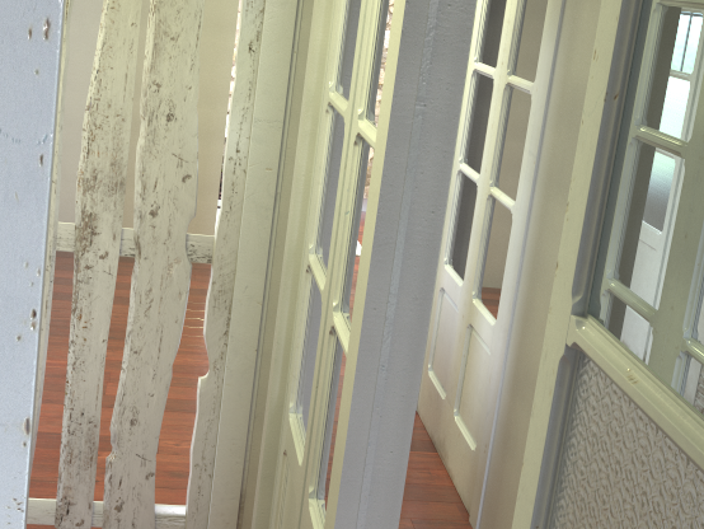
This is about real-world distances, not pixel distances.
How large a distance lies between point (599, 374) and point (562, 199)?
247 centimetres

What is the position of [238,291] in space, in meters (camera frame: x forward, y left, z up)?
(3.61, 0.36, -0.09)

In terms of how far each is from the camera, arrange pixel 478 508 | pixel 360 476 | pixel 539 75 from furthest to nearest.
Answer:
1. pixel 478 508
2. pixel 539 75
3. pixel 360 476

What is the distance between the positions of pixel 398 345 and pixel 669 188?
994 millimetres

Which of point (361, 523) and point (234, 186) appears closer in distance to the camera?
point (361, 523)

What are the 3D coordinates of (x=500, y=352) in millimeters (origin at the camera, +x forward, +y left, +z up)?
(4062, -532, -316)

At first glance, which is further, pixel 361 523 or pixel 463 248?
pixel 463 248

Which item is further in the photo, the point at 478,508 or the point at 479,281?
the point at 479,281

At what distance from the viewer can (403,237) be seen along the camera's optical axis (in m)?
1.94

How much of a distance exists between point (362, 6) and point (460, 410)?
7.99 ft

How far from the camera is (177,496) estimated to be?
416 cm

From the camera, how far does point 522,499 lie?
1.32m

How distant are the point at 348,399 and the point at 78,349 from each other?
1828 mm

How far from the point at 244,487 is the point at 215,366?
429mm

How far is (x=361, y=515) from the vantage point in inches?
81.3

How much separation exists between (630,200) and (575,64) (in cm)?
254

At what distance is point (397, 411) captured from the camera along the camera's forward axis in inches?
79.6

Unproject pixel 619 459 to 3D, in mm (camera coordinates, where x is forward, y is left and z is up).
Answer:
(1106, -260, -189)

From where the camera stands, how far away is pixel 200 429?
3.77 metres

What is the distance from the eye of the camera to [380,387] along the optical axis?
2004 mm

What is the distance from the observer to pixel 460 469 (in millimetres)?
4474

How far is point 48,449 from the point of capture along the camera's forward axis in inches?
173

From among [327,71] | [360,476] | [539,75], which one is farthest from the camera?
[539,75]
